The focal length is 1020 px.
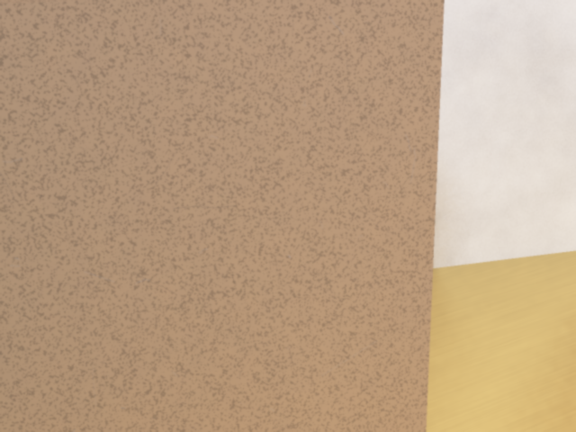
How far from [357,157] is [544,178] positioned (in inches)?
10.30

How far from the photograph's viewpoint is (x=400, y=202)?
0.331 m

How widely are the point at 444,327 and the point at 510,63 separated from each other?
0.146 meters

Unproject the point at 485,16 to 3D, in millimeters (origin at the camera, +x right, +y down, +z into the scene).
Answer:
(100, -101, 516)

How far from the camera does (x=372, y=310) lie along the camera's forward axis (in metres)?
0.340

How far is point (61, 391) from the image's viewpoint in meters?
0.315

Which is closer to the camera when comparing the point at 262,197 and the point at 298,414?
the point at 262,197

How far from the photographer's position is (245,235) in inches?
12.52

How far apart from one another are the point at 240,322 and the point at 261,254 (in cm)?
2.4

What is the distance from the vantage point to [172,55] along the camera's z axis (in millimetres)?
294

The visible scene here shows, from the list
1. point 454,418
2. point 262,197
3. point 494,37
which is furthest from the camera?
point 494,37

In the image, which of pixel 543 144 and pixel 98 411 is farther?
pixel 543 144

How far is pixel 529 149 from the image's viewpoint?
1.796 feet

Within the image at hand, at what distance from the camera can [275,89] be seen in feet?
1.006

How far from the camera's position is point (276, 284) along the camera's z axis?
327 millimetres

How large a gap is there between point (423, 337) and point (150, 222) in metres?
0.105

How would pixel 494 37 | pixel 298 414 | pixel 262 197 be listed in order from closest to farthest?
pixel 262 197 → pixel 298 414 → pixel 494 37

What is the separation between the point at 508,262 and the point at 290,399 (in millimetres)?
252

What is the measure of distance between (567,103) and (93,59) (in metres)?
0.330

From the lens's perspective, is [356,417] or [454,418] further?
[454,418]

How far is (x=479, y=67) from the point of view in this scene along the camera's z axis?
1.718 feet

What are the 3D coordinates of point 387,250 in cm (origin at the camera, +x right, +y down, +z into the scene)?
(3.3, 1.1, 33.5)

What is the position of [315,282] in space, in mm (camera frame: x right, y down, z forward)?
(9, 21, 331)
